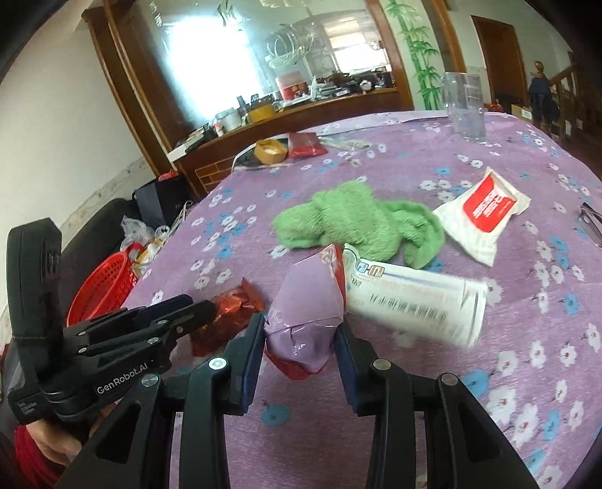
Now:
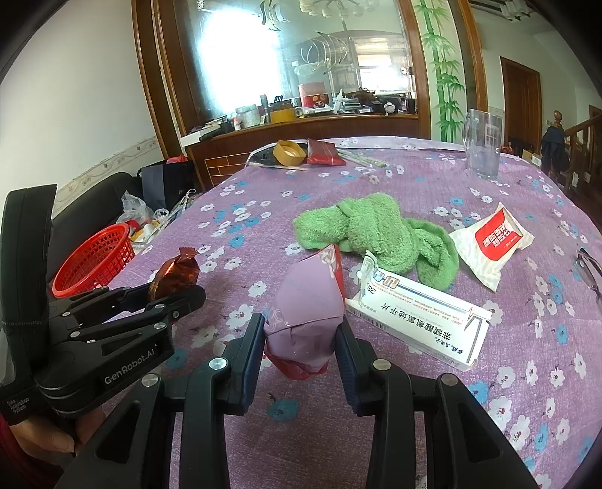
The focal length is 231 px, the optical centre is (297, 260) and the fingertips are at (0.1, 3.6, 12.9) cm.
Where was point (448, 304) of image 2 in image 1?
[440, 287]
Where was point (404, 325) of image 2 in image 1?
[394, 314]
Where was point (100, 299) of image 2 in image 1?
[107, 322]
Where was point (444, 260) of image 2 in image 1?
[430, 240]
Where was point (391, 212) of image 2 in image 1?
[362, 198]
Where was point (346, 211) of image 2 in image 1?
[318, 205]
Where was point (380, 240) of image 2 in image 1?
[355, 229]
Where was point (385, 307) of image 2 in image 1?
[373, 298]
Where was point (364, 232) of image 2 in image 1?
[338, 223]
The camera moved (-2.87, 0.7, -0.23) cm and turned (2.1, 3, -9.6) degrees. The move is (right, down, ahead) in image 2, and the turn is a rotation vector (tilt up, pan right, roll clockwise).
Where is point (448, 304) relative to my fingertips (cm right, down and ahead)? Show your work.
In image 1: (440, 287)
Lens distortion: too large to triangulate
Depth by eye: about 14.5 cm
Right of the camera: about 11.5 cm
Down from the camera: about 3.4 cm
From the fingertips = (right, down, depth) - fingertips = (11.5, 3.4, 14.5) - (0.1, 3.6, 12.9) = (11.4, -0.2, 1.6) cm
Between the fingers? no
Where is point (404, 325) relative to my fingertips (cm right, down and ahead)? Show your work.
In image 1: (394, 314)
Lens distortion: too large to triangulate
Depth by eye: about 14.4 cm
Right of the camera: about 7.5 cm
Down from the camera: about 4.6 cm
From the fingertips = (right, down, depth) - fingertips = (7.5, 4.6, 14.4) - (0.1, 3.6, 12.9) = (7.4, 1.0, 1.5) cm
Between the fingers? no
